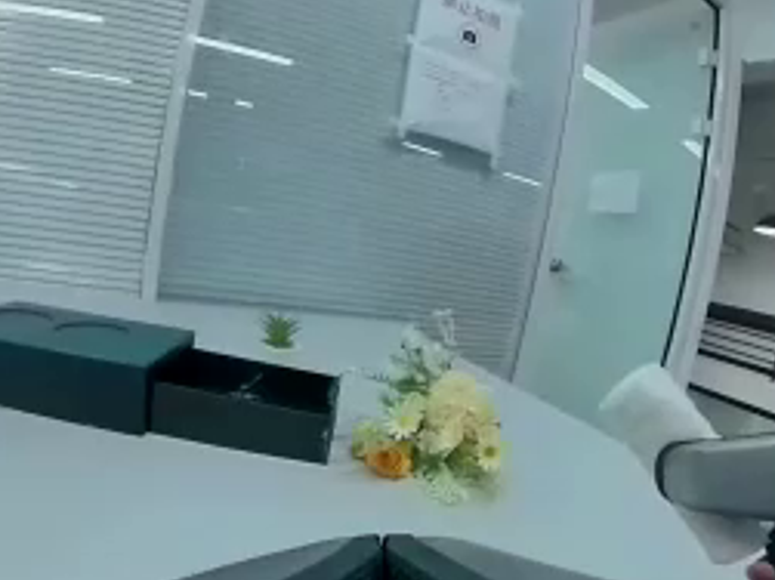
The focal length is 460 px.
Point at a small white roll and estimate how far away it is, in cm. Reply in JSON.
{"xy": [646, 414], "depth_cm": 16.9}
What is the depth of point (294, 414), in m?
0.41
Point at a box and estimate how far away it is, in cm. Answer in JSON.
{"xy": [208, 396], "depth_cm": 40.5}
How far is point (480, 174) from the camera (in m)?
1.31
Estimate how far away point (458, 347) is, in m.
1.41
